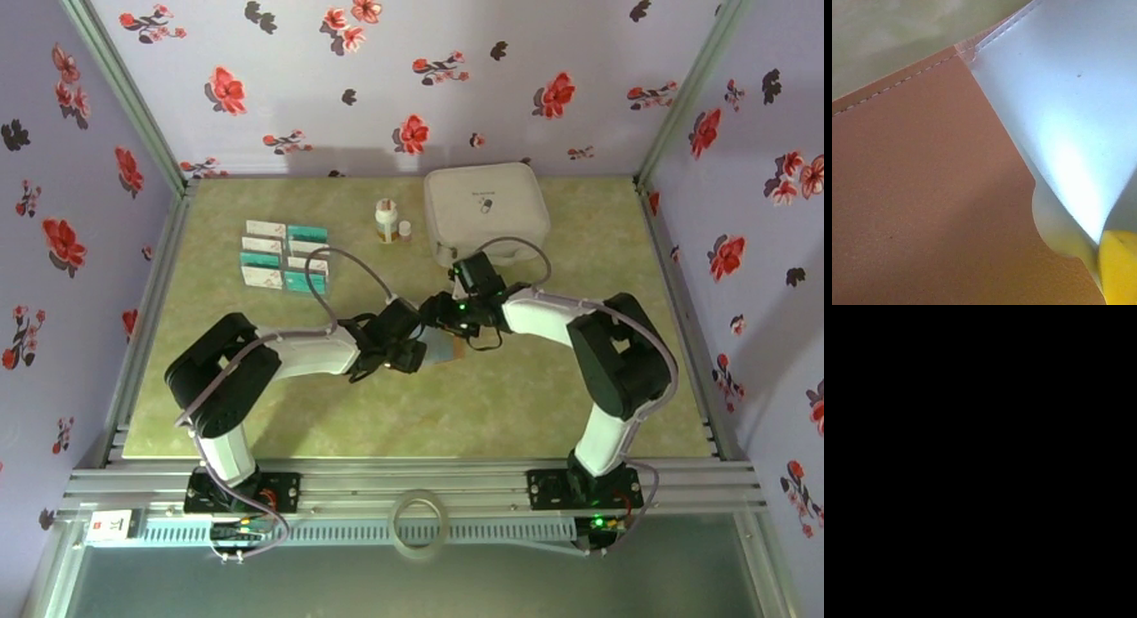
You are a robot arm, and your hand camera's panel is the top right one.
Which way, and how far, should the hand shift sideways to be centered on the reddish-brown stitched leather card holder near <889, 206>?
left by 0.7 inches
